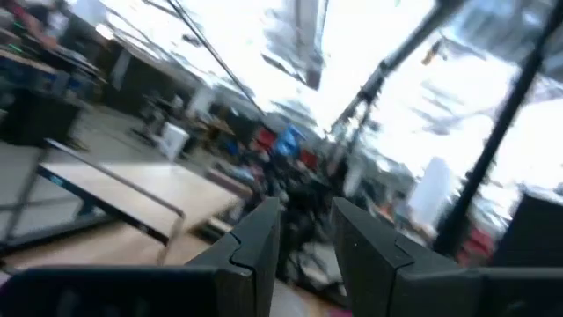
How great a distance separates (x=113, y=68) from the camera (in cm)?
524.0

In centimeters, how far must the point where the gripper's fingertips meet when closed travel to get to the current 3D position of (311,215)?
52.4

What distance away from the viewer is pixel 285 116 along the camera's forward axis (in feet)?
16.787

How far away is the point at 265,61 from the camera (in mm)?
5000

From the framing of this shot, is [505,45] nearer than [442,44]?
Yes

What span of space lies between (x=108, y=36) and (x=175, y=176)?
559.3 centimetres

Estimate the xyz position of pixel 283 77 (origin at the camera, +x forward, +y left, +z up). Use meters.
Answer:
(5.052, -0.009, 1.489)

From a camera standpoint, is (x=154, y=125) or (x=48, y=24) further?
(x=154, y=125)

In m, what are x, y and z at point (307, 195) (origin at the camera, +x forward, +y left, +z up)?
(0.628, -0.053, -0.074)

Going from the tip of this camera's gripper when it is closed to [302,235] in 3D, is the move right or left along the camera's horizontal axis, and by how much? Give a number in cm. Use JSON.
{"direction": "right", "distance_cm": 2.9}

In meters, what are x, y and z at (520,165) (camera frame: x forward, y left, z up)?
(3.420, -2.879, -0.048)

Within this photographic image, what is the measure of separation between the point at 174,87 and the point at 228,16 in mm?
1715

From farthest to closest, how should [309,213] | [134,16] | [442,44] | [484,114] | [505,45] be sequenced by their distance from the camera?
[134,16] > [484,114] > [442,44] > [505,45] > [309,213]

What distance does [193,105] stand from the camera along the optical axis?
5.302 metres

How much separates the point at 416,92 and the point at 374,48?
1.001 metres

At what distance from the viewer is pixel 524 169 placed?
3425 mm

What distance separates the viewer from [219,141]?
525.7 cm

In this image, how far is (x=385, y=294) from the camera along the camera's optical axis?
64mm

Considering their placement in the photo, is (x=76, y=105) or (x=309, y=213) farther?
(x=76, y=105)

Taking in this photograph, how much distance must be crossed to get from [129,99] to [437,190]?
5668 millimetres

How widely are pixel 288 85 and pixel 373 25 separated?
2105mm

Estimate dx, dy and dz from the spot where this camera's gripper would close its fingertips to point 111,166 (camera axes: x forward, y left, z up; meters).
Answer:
(0.374, 0.304, 0.009)

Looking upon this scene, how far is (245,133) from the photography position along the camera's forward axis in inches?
204.37

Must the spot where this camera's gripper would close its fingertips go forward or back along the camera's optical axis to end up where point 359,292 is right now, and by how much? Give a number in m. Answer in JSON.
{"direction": "back", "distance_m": 0.030}

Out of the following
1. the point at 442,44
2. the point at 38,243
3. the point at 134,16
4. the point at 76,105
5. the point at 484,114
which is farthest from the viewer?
the point at 134,16

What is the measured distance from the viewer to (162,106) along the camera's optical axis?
5.355 metres
